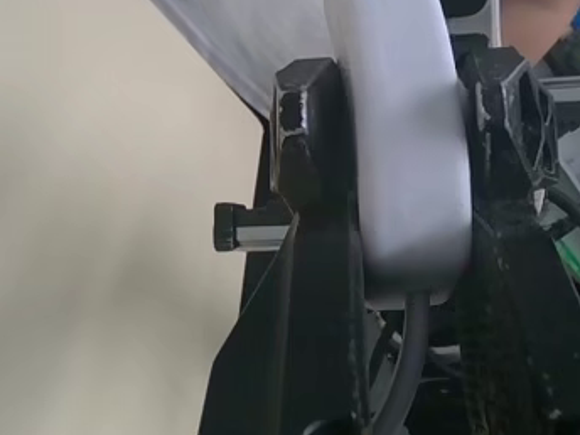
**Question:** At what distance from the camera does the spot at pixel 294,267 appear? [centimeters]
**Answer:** I'd say 7.6cm.

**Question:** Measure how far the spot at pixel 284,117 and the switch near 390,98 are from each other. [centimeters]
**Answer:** I'd say 1.4cm.

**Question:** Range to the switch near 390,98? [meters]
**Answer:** 0.083m.

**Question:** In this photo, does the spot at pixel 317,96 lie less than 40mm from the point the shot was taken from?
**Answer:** No.

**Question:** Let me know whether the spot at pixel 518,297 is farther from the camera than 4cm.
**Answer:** Yes.

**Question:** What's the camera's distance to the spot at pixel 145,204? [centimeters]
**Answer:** It's about 41.2cm away.

